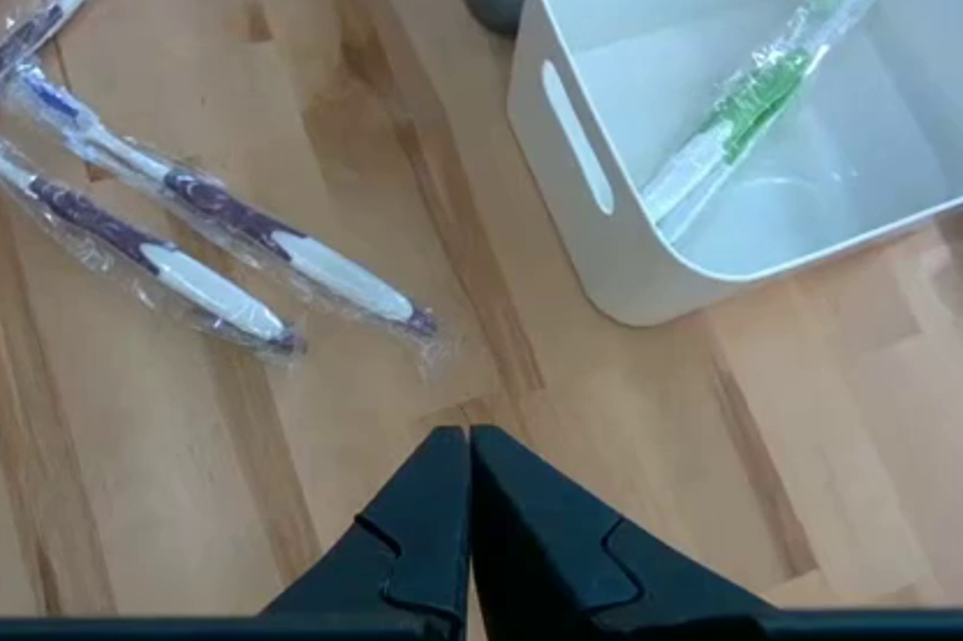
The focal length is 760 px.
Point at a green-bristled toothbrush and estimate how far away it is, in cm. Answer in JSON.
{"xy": [762, 77], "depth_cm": 30.5}
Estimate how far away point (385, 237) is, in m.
0.30
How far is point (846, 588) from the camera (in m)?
0.28
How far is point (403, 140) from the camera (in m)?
0.31
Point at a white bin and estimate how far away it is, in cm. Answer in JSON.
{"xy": [785, 135], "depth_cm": 32.3}
